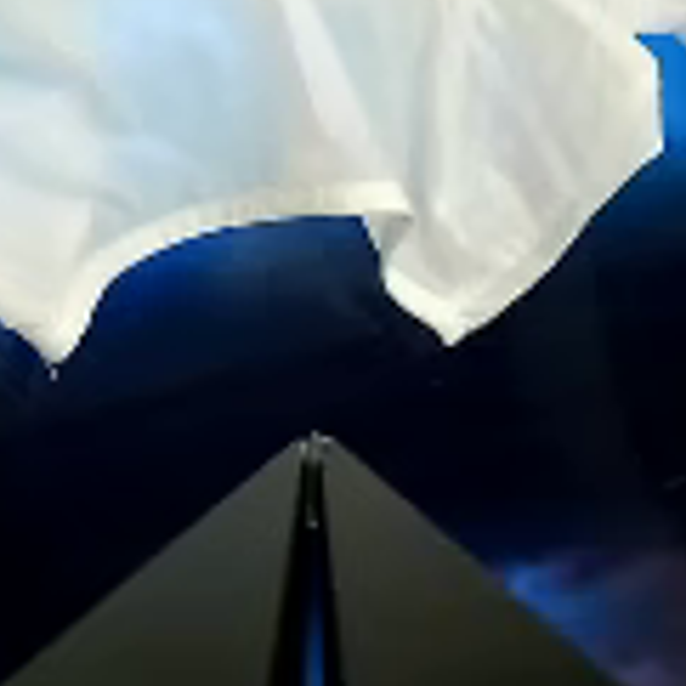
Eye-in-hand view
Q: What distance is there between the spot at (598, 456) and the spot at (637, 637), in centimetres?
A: 5.2 centimetres
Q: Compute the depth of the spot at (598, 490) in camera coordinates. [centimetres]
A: 39.9 centimetres
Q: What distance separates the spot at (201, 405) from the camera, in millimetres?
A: 365 millimetres
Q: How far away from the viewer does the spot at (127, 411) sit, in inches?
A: 14.1 inches
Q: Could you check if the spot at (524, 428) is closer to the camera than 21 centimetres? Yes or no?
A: no
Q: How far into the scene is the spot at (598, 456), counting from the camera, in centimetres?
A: 40.1 centimetres
